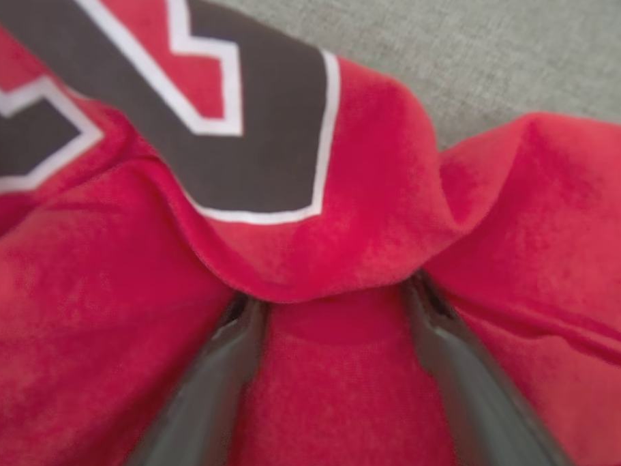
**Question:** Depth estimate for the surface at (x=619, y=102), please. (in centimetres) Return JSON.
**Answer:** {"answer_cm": 8.1}

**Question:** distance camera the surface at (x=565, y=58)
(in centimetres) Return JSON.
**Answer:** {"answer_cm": 8.7}

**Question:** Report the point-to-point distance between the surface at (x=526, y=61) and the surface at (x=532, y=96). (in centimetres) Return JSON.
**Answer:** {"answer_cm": 1.2}

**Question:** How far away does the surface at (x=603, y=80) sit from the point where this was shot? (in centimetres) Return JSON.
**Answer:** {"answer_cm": 8.3}

